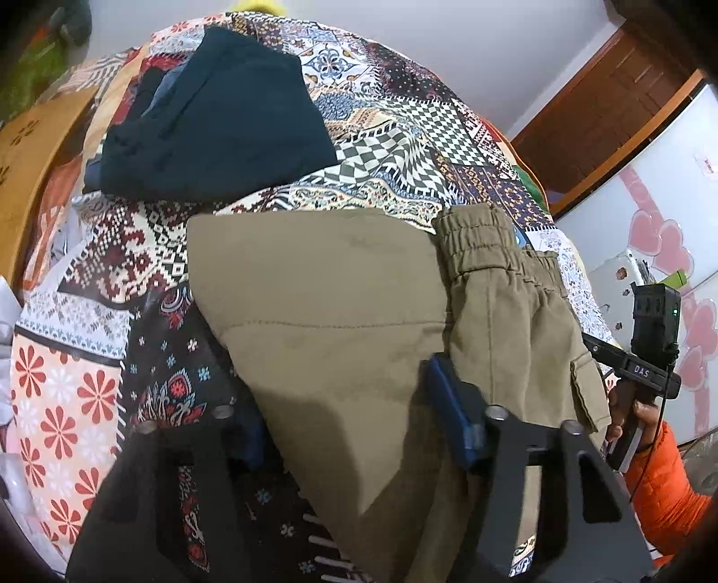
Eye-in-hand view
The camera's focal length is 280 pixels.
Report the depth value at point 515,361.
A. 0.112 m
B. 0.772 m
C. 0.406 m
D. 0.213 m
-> A. 0.112 m
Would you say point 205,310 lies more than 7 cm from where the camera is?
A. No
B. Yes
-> B. Yes
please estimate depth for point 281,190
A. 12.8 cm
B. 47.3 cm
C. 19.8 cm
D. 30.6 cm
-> C. 19.8 cm
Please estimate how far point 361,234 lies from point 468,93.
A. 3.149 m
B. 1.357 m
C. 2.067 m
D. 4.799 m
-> C. 2.067 m
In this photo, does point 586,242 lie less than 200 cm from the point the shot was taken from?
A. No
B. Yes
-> B. Yes
